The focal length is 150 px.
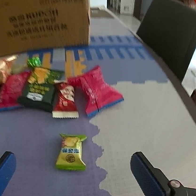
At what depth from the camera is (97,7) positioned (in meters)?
0.65

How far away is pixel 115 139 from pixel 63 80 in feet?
0.43

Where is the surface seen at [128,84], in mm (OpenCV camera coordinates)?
(51, -23, 241)

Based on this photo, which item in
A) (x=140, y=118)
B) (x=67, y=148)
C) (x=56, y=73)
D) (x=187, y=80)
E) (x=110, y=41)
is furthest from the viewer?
(x=187, y=80)

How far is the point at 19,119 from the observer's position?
0.18 m

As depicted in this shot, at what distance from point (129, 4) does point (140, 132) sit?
12.382 ft

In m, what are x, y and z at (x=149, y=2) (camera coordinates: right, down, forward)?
(1.292, -2.201, 2.710)

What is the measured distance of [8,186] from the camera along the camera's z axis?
0.11 m

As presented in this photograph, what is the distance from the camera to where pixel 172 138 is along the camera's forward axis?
177 mm

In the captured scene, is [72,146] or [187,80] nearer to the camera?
[72,146]

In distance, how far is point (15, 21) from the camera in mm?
233

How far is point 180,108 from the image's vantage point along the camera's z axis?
215 millimetres

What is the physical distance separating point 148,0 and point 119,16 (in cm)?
85.7

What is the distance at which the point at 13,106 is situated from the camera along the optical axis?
184mm

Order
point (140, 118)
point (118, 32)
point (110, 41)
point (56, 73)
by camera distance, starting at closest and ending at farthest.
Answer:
point (140, 118), point (56, 73), point (110, 41), point (118, 32)

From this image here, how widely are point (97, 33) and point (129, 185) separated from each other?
371mm

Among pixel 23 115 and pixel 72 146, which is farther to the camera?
pixel 23 115

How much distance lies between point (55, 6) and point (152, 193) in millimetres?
307

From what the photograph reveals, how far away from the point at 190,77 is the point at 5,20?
6.406 feet

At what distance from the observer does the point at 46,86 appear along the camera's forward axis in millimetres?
204

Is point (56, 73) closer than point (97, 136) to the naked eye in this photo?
No

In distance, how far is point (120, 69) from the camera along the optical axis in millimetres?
269

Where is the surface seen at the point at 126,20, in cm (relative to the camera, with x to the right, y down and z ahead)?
(67.5, -169.9, 285.4)
